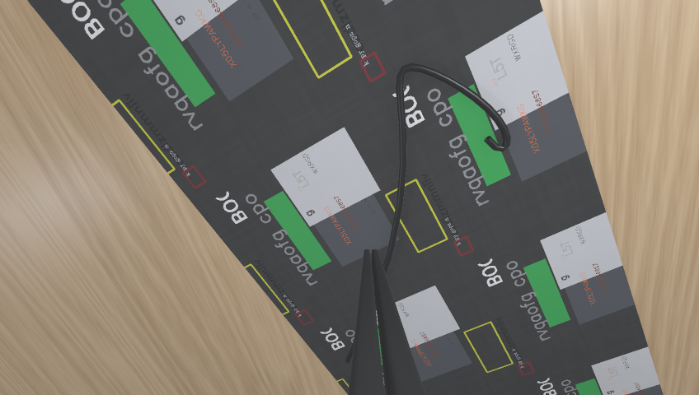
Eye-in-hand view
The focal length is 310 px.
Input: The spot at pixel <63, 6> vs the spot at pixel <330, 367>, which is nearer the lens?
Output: the spot at pixel <63, 6>
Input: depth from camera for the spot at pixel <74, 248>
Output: approximately 10.5 inches
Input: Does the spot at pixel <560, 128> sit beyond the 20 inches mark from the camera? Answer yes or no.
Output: no
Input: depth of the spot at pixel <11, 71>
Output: approximately 8.4 inches
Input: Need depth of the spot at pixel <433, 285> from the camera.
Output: approximately 10.5 inches
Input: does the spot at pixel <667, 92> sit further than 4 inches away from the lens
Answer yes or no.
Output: yes
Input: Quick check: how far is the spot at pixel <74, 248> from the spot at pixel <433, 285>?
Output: approximately 12.2 inches
